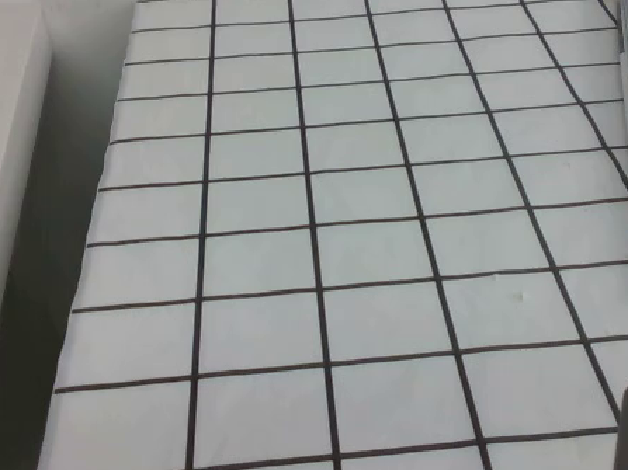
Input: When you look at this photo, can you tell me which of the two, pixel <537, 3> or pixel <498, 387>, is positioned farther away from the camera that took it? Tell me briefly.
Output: Probably pixel <537, 3>.
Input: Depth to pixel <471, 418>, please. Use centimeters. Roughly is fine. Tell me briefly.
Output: 32 cm, roughly.
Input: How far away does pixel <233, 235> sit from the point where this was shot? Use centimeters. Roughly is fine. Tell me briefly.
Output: Close to 42 cm.
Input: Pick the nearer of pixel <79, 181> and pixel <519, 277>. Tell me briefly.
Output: Closer: pixel <519, 277>
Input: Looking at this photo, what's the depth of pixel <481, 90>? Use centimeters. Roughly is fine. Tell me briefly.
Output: That's 50 cm.
